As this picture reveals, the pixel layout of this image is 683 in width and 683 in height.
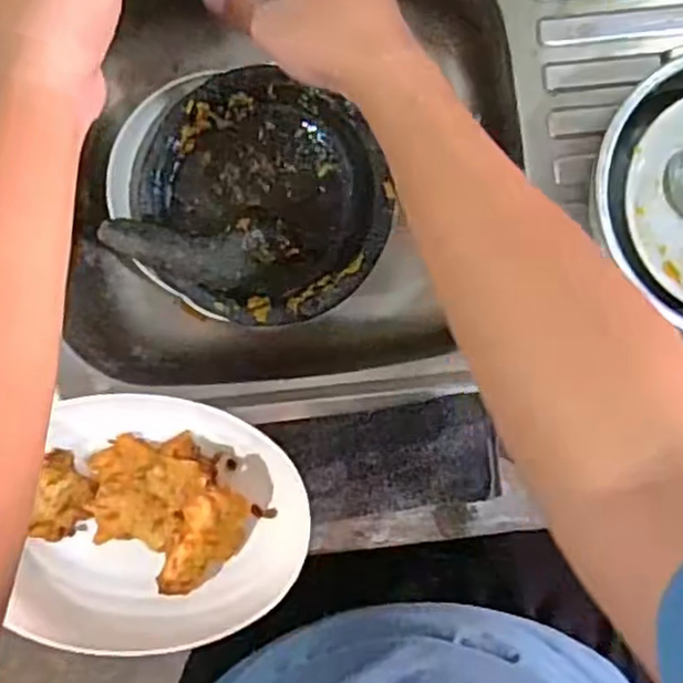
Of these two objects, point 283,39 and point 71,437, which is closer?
point 283,39

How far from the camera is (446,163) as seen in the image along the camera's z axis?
0.34 m

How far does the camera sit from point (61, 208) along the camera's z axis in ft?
1.12

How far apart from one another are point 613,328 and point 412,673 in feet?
0.65

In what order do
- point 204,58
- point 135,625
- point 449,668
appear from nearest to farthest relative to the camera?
point 449,668
point 135,625
point 204,58

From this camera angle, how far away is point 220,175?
0.60m

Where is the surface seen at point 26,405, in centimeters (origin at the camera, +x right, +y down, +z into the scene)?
(-12.6, 2.4, 32.2)

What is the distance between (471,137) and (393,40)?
60 millimetres

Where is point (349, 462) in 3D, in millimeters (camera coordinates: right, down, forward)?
(7, 81, 541)

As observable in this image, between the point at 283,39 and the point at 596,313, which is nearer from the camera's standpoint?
the point at 596,313

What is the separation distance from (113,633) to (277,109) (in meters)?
0.39

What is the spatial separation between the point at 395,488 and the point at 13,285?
31.2cm

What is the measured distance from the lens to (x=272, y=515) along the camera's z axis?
0.54m

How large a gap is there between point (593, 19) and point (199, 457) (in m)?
0.43

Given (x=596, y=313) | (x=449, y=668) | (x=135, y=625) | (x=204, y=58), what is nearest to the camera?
(x=596, y=313)

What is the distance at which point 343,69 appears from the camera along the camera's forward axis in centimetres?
35.6

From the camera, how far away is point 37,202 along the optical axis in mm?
324

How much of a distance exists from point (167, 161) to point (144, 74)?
136 millimetres

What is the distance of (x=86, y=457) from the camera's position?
0.56m

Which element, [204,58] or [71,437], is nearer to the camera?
[71,437]

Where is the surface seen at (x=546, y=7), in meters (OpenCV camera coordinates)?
(0.155, -0.254, 0.534)

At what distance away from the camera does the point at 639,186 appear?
0.49 meters

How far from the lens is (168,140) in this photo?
59.3 centimetres
